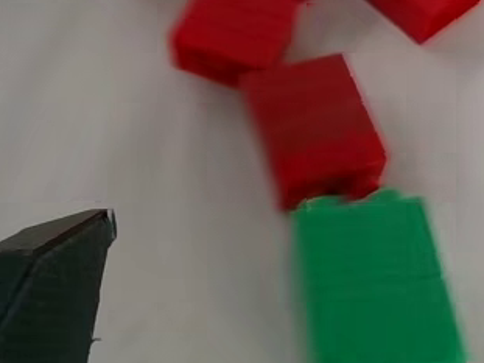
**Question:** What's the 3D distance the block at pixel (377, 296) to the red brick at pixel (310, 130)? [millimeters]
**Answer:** Best guess: 54 mm.

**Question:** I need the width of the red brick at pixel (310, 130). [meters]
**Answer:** 0.031 m, roughly.

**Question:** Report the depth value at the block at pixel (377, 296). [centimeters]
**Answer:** Estimated at 13.7 cm.

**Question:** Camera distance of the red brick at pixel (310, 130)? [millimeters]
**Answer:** Looks like 171 mm.

